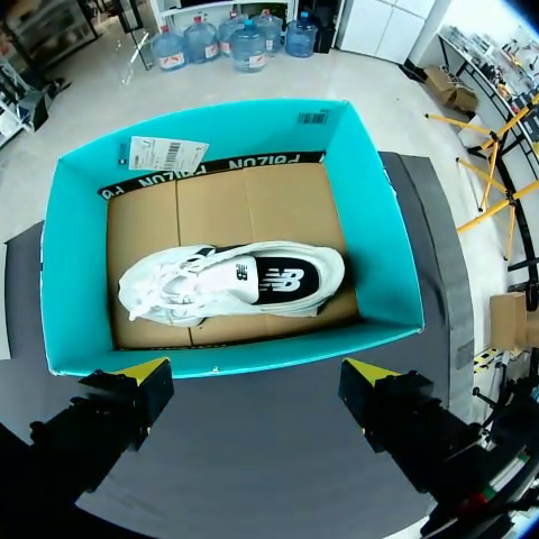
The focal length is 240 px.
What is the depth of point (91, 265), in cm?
29.8
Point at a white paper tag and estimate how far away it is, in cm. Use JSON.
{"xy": [168, 152], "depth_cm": 28.2}
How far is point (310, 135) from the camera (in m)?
0.290
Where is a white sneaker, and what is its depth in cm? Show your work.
Pixel: (235, 281)
Endpoints: (229, 247), (233, 315)
Size in pixels = sqrt((233 - 229)^2 + (315 - 247)^2) = 68 px
Physical size ≈ 7.3 cm
Depth = focal length * physical size / size in pixels = 240 * 7.3 / 68 = 25.8 cm
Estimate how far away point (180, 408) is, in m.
0.316
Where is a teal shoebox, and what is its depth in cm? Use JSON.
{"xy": [218, 127], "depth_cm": 25.6}
